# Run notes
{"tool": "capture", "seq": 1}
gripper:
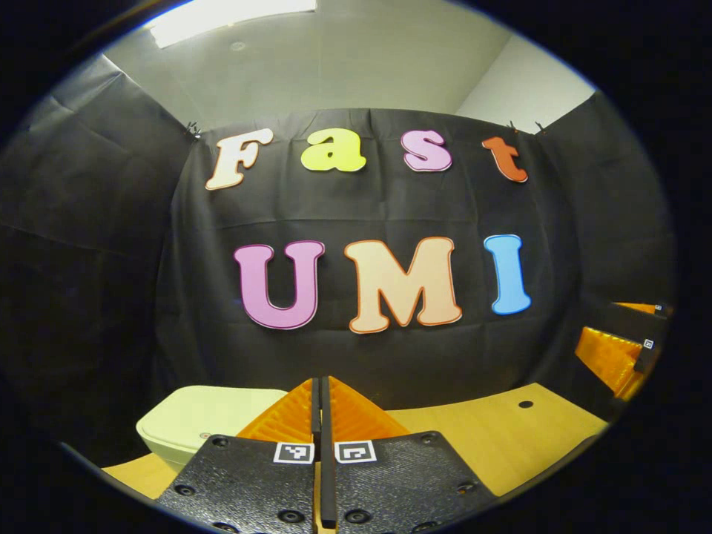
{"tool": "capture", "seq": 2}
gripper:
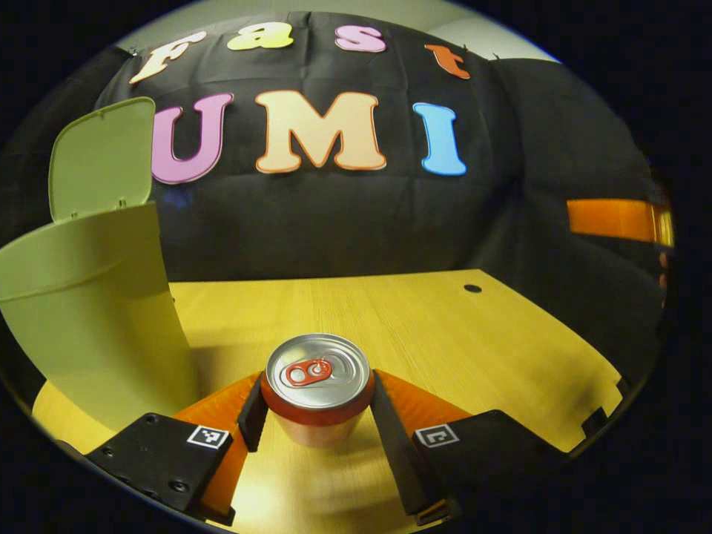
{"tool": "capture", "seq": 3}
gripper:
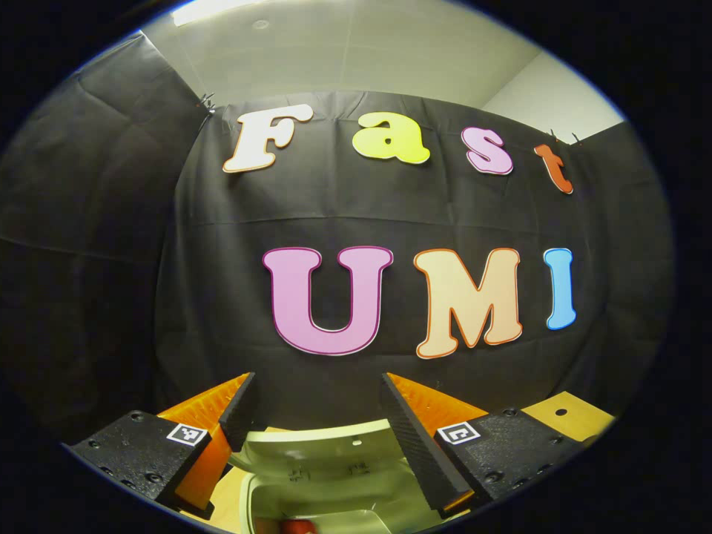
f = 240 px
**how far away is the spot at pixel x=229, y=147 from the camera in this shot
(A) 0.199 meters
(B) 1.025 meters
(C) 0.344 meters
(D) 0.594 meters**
D

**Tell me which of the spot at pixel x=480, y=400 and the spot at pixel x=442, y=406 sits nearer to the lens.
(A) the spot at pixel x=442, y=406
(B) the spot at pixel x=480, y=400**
A

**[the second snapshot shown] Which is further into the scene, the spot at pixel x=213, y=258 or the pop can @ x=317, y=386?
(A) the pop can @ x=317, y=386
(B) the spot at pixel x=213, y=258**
B

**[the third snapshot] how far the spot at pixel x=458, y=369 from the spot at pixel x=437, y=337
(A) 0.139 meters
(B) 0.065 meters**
A

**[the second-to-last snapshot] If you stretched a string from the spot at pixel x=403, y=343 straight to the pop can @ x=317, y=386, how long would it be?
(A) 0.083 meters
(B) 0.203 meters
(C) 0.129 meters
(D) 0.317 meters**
D

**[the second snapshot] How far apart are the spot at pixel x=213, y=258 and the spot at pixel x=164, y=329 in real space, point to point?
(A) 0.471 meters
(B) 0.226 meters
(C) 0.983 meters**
A

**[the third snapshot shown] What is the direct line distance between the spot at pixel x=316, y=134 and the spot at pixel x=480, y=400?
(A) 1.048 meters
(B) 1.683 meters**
A

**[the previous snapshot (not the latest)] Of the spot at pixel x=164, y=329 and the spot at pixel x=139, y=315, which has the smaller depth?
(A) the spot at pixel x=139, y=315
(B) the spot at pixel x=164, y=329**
A

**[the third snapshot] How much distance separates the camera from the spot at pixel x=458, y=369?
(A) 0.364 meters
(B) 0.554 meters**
B

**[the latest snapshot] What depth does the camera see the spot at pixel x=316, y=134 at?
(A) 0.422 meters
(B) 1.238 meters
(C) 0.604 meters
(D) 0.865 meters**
C

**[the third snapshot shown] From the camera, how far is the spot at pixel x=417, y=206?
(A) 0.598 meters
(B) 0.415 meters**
A

